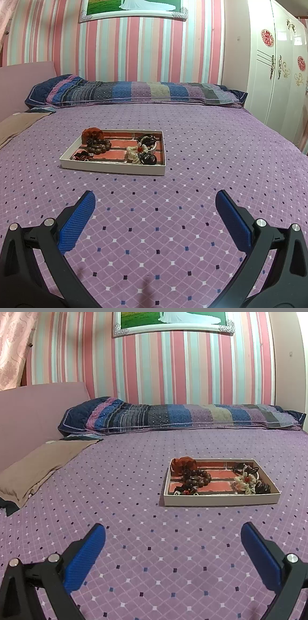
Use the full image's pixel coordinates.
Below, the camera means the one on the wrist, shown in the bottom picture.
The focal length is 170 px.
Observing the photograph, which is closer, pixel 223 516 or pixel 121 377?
pixel 223 516

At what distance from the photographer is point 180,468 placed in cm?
56.7

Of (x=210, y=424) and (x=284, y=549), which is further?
(x=210, y=424)

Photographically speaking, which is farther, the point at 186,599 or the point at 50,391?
the point at 50,391

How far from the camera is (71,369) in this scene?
1533 millimetres

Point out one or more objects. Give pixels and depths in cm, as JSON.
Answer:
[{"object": "tray", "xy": [221, 499], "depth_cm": 39.8}, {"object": "bed", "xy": [144, 554], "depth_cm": 29.8}]

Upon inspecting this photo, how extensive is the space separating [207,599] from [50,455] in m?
0.974

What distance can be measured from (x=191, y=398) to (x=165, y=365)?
487 millimetres

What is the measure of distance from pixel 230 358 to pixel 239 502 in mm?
1817

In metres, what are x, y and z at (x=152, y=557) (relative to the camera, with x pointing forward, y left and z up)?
(0.289, 0.006, -0.178)

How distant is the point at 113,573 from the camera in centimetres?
25.7

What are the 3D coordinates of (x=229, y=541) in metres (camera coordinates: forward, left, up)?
(0.296, -0.156, -0.160)

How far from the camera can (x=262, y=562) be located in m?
0.058

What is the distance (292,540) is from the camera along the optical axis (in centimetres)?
24.7

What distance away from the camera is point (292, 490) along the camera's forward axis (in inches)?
16.10

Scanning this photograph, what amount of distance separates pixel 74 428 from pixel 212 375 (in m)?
1.525

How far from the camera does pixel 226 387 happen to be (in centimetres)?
161.3

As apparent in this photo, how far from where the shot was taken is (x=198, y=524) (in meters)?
0.358
